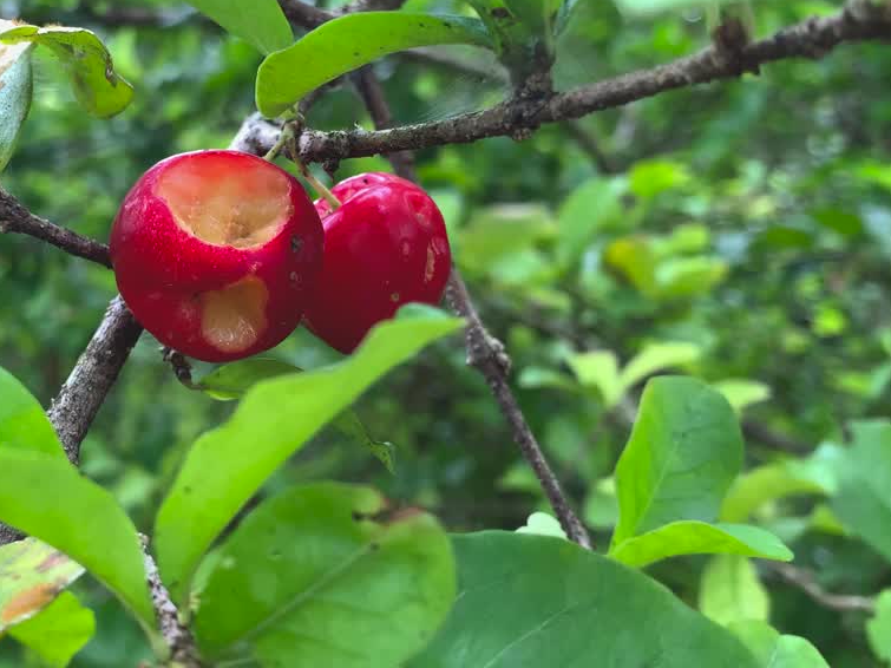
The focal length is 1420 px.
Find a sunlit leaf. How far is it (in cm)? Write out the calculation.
Location: (274, 438)
Opposite edges: (156, 544), (433, 308)
Apparent size = sqrt((433 - 156)^2 + (544 - 308)^2) = 364 px
Real size: about 3.4 cm
Distance from the camera = focal length * real size / apparent size = 1420 * 3.4 / 364 = 13.3 cm
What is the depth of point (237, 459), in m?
0.13
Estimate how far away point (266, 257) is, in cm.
17.4
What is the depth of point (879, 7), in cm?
13.0
